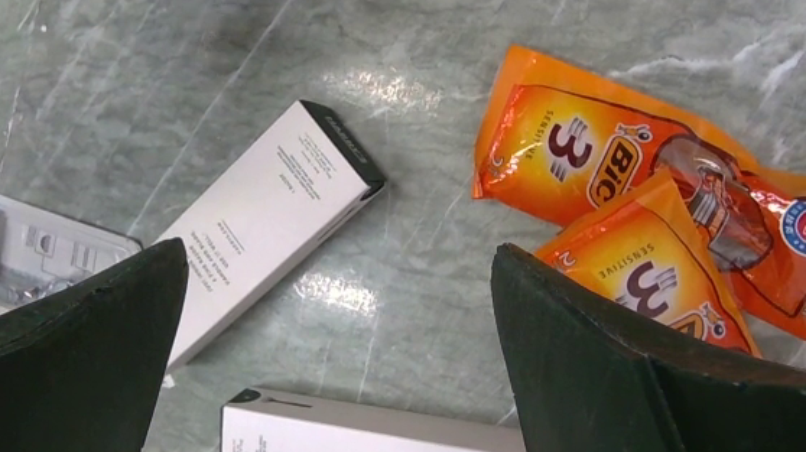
For the fingertips to be even with the white box @ [304, 179], the arm must advance 4 in.
For alignment with the white box @ [304, 179], the direction of travel is left.
